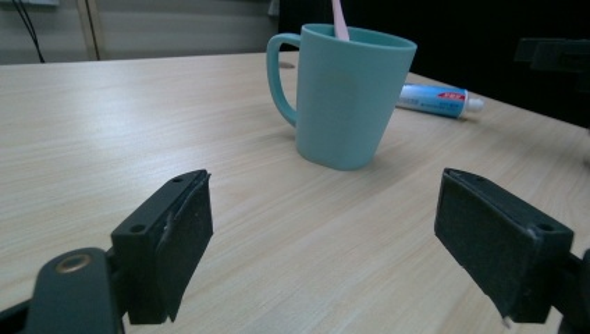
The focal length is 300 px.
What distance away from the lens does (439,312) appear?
0.487 feet

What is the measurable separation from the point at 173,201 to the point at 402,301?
0.425 ft

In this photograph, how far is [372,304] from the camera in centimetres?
14.8

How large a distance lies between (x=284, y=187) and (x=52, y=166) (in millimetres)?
161

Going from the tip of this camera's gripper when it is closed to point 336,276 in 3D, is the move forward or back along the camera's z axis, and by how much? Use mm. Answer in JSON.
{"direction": "forward", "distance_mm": 47}

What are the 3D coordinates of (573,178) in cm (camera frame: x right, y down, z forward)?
(27.9, 1.2, 29.7)

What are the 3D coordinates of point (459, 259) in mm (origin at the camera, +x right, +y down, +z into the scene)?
(49, 27, 88)

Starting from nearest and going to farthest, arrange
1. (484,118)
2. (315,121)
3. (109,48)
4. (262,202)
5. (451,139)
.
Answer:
(262,202) < (315,121) < (451,139) < (484,118) < (109,48)

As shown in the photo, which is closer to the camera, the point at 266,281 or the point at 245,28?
the point at 266,281

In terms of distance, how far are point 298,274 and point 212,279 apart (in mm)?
44

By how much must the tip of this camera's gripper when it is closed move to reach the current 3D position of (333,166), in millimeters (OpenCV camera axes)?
(22, -7, 138)

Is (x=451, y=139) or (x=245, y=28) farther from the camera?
(x=245, y=28)

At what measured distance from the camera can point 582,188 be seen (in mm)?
282

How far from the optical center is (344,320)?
13.9 centimetres

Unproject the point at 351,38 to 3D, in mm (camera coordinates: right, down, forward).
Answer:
(51, -113, 265)

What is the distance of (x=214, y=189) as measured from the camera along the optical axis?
20.8 cm

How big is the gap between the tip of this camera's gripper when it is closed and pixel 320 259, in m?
0.072

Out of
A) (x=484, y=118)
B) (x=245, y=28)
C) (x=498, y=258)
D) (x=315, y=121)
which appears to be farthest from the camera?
(x=245, y=28)

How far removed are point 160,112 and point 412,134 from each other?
0.270 m

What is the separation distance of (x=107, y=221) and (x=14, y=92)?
0.234 metres

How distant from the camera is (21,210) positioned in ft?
0.553

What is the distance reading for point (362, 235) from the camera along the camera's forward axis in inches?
7.41

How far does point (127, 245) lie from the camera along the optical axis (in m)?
0.060

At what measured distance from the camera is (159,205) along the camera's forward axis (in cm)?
7.2

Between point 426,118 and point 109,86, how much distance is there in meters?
0.384

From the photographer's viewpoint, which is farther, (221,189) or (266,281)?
(221,189)

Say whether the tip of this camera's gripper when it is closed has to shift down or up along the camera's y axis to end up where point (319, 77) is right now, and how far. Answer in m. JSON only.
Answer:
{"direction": "up", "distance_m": 0.070}
